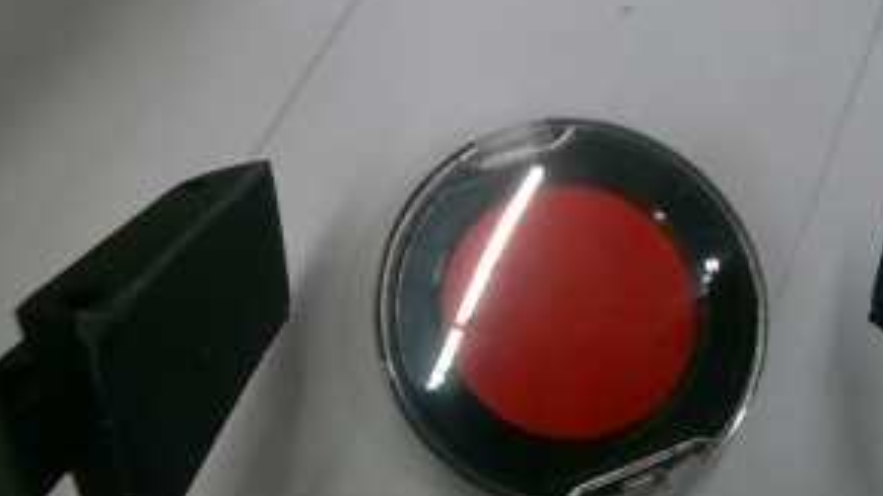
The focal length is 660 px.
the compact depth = 10 centimeters.
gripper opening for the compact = 6 centimeters.
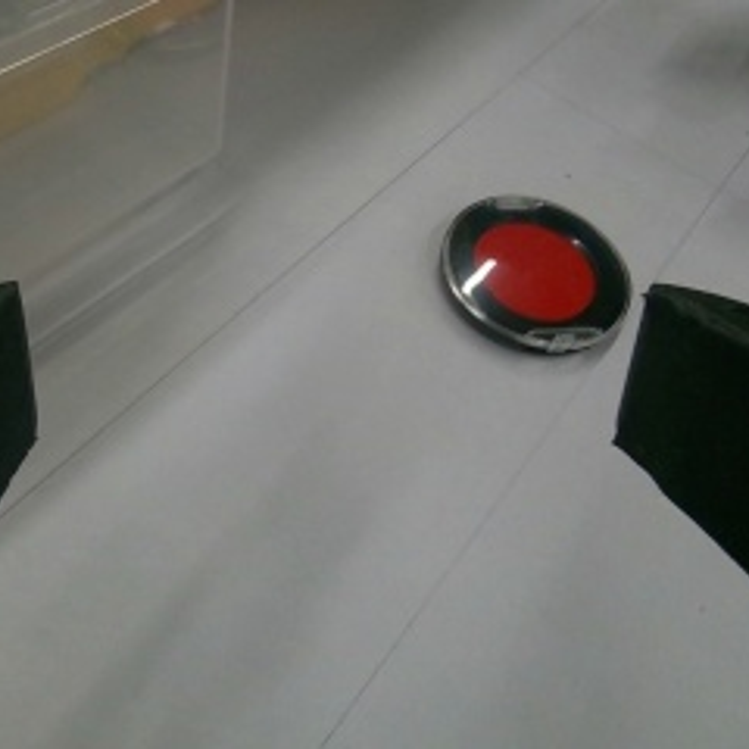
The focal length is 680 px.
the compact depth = 22 centimeters.
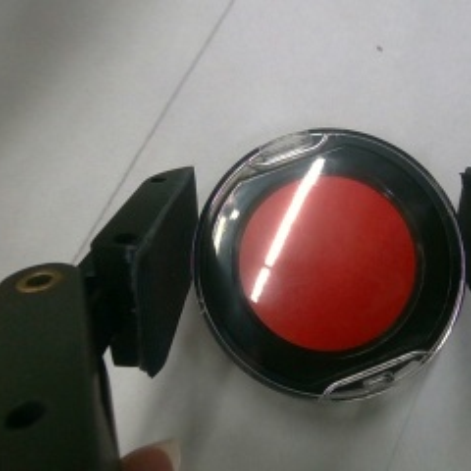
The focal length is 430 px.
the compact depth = 9 centimeters.
